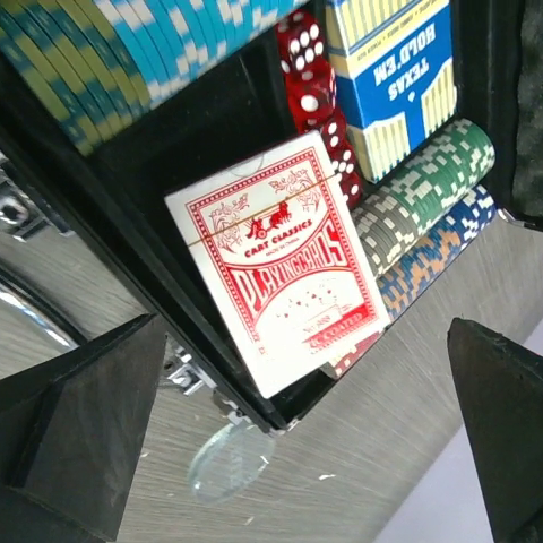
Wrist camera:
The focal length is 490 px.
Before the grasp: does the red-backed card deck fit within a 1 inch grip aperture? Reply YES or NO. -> NO.
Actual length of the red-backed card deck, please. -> 3.6 inches.
